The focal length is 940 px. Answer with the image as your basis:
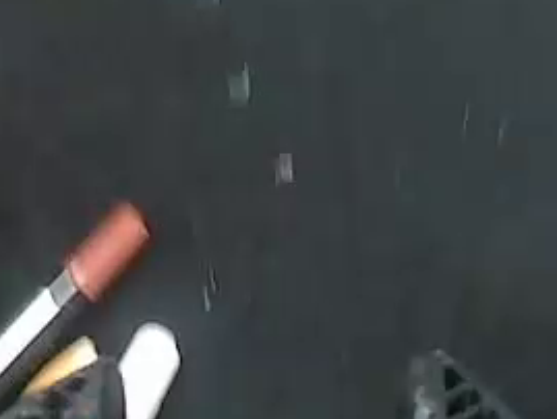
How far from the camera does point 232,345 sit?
10.24 inches

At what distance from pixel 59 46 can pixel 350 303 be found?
0.115 m

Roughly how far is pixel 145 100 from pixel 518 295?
12.3cm

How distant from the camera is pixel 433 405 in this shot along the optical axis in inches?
4.58

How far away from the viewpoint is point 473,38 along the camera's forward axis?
30.5 centimetres

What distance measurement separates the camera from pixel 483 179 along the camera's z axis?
0.951ft

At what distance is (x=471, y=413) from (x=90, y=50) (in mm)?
199

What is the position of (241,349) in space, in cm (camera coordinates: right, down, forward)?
(-1.0, 3.9, 26.0)

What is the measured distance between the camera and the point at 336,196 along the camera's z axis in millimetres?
280

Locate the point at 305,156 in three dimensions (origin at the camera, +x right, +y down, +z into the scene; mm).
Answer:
(8, -16, 282)

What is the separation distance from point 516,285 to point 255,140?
8.7 cm

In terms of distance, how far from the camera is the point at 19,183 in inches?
10.40

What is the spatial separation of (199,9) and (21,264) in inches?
3.82

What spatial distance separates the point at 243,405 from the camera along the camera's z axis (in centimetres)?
25.5

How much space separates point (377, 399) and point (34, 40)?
14.5 cm

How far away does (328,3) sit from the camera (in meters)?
0.301

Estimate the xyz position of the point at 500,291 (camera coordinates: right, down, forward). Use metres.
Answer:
(0.064, 0.024, 0.279)

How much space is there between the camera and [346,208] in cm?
27.9
